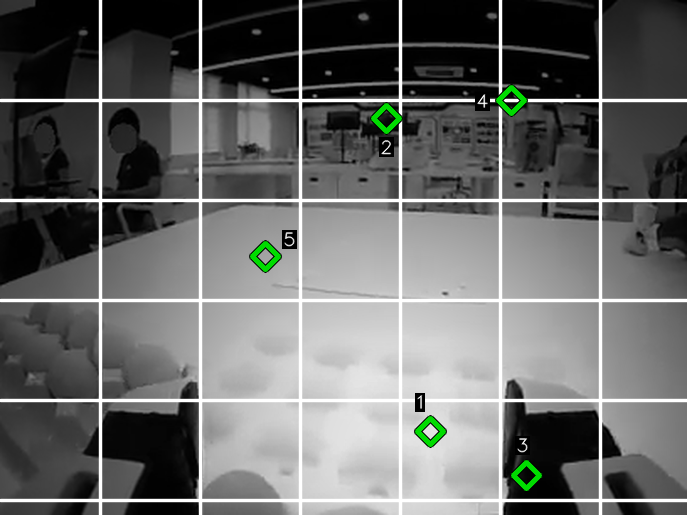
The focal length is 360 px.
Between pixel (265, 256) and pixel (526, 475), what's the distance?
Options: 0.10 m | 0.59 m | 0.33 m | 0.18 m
0.59 m

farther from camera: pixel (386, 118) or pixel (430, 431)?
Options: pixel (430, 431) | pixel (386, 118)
pixel (386, 118)

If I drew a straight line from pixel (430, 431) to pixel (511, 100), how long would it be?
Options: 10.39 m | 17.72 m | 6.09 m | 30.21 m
6.09 m

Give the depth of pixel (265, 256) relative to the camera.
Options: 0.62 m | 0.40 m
0.62 m

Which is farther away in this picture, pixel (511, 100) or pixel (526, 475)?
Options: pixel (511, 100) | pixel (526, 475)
pixel (511, 100)

